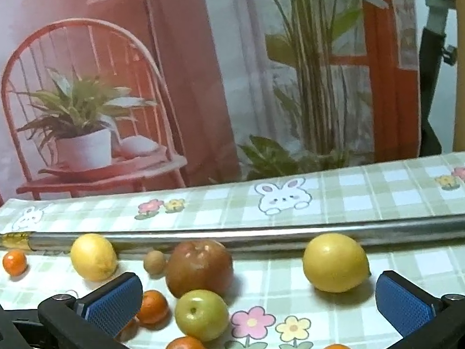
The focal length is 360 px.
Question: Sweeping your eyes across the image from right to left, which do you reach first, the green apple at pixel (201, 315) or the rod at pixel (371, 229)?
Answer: the rod

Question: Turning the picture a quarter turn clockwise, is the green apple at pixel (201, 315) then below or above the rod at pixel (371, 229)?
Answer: above

